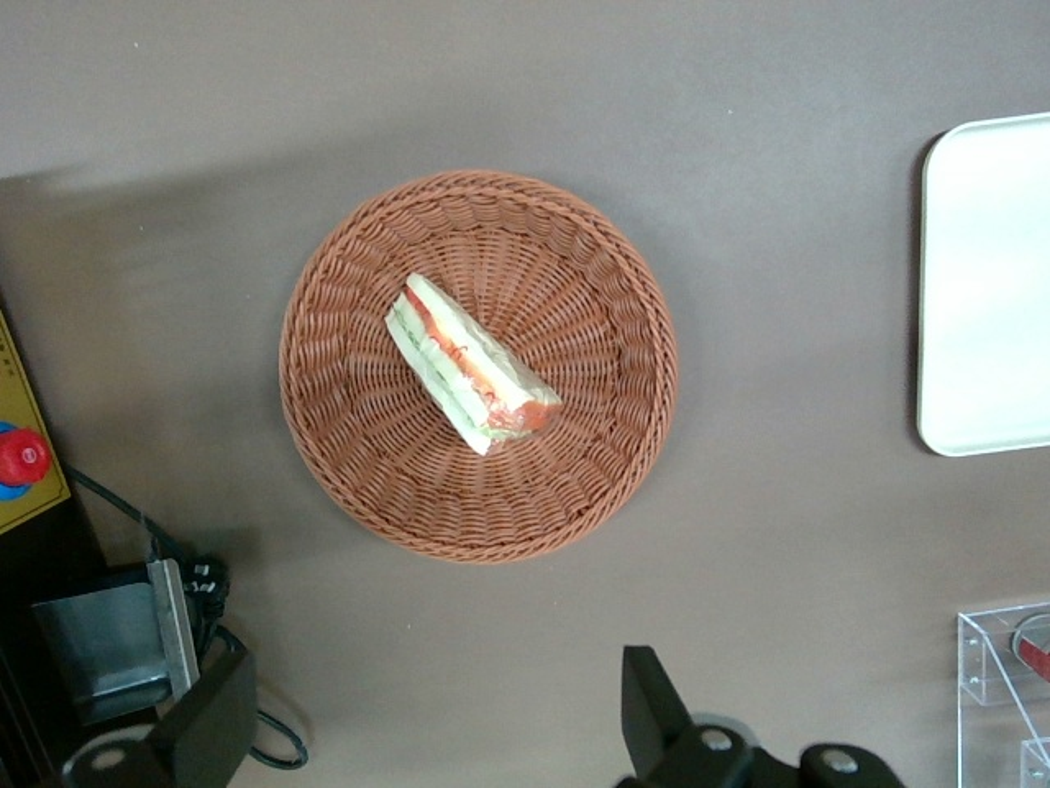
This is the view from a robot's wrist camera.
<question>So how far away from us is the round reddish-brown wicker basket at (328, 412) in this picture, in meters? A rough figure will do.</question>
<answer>Approximately 0.50 m.</answer>
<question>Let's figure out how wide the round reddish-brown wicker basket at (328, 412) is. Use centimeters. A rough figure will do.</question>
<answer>That'd be about 29 cm.</answer>
